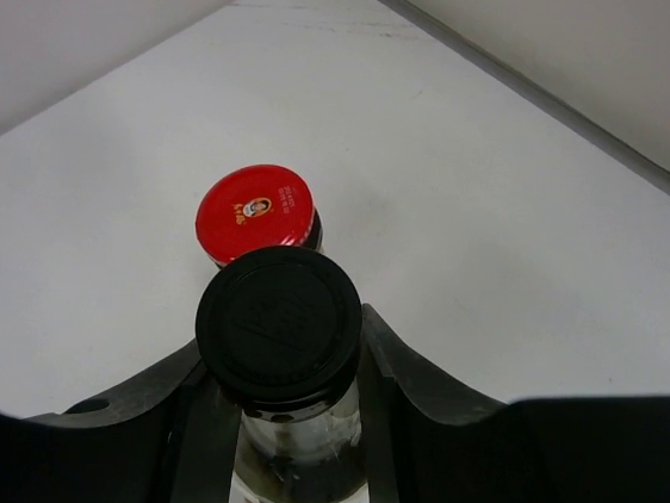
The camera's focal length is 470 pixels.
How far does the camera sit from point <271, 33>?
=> 54.2 centimeters
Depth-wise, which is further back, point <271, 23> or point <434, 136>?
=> point <271, 23>
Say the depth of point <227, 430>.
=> 10.8 centimeters
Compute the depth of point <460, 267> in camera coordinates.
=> 36.3 centimeters
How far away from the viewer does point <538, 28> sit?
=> 41.3 centimeters
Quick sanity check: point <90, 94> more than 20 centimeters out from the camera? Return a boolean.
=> true
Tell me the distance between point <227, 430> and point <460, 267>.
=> 28.4 centimeters
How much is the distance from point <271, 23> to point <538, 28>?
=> 29.8 centimeters
